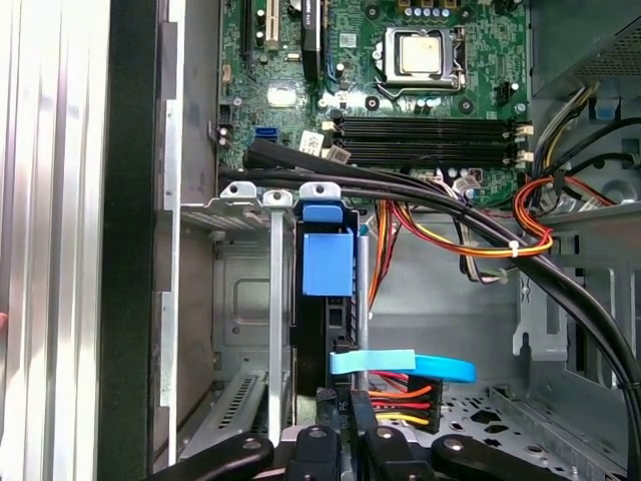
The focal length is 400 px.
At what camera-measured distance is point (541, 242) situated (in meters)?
0.232

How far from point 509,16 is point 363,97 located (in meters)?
0.138

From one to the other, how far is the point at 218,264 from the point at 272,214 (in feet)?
0.522

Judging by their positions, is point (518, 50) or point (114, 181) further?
point (518, 50)

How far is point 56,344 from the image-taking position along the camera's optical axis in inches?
12.39

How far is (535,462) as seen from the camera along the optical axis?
210mm

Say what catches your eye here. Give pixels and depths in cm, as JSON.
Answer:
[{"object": "grey metal drive cage", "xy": [245, 301], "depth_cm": 31.4}]

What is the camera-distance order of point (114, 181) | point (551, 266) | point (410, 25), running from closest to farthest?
point (114, 181) < point (551, 266) < point (410, 25)

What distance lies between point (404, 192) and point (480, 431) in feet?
0.521

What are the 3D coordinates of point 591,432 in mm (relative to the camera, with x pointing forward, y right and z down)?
(242, 167, 115)

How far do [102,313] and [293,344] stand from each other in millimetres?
75

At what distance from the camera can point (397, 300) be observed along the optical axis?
32.0 cm

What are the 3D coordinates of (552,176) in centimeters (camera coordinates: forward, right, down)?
(27.7, 16.3, -4.8)

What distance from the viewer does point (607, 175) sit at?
1.058 ft

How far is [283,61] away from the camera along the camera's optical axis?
1.018 ft

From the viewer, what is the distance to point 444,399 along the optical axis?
1.011 feet

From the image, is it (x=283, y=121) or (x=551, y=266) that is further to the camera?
(x=283, y=121)

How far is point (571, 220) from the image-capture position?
25.9 cm
